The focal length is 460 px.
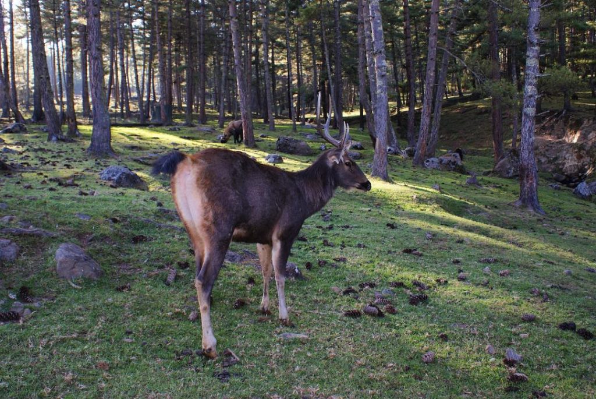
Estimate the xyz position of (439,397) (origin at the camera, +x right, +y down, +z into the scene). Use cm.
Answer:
(148, 208, 486)

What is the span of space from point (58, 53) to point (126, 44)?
13702mm

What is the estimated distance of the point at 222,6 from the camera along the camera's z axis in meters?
40.5

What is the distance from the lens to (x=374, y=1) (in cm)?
1830

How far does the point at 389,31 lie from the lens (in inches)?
1620

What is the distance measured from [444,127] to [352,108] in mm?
17986

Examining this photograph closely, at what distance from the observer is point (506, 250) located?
10578mm

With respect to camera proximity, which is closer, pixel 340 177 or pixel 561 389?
pixel 561 389

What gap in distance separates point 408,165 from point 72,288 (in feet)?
69.3

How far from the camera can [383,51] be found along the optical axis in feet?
60.0

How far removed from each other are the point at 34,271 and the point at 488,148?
3977 centimetres

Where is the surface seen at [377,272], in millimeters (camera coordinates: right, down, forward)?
(1420, 1311, 8266)

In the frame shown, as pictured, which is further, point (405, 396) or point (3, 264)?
point (3, 264)

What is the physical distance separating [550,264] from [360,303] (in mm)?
5303

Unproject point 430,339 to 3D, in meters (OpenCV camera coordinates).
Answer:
(1.73, 1.83, 6.04)

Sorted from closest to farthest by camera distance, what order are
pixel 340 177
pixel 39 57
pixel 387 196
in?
pixel 340 177 < pixel 387 196 < pixel 39 57

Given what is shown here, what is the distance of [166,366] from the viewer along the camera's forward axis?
4.84m

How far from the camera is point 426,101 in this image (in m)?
23.8

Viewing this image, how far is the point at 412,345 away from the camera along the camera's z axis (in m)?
5.85

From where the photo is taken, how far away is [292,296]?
7.00m

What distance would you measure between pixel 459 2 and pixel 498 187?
35.2ft

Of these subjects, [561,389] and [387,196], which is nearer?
[561,389]

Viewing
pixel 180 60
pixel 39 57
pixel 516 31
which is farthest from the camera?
pixel 180 60
